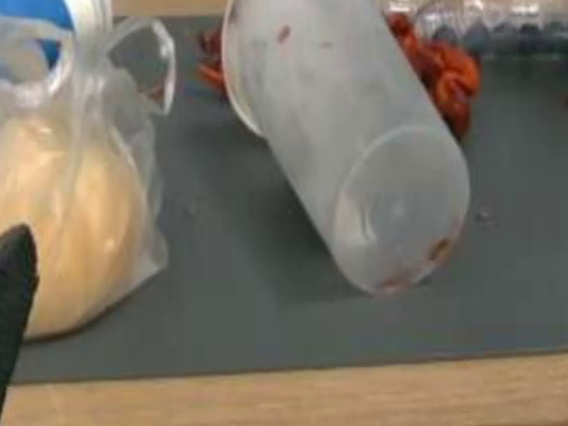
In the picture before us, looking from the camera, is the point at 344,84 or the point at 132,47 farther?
the point at 132,47

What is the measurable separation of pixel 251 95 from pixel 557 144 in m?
0.18

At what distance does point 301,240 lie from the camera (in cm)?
29.6

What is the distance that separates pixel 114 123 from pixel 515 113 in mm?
273

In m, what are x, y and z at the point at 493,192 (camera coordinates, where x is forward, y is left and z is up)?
(0.337, -0.103, 0.008)

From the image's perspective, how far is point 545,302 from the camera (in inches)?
10.42

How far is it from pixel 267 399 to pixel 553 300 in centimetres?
12.1

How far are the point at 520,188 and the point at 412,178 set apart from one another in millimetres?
119

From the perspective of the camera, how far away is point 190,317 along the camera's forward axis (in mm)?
251

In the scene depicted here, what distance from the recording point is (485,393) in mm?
224

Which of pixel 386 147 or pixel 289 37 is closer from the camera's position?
pixel 386 147

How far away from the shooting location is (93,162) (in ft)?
0.77

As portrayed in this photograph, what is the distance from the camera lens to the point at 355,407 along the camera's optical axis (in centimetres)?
21.7

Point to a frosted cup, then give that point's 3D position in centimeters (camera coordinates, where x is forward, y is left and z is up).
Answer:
(349, 107), at (25.5, -2.4, 3.0)

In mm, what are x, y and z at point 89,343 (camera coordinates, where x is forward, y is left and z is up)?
(237, 70, -35)

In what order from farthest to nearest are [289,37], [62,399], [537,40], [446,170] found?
[537,40] > [289,37] > [446,170] > [62,399]

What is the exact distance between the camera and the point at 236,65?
1.107 feet

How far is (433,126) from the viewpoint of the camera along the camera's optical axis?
9.68 inches
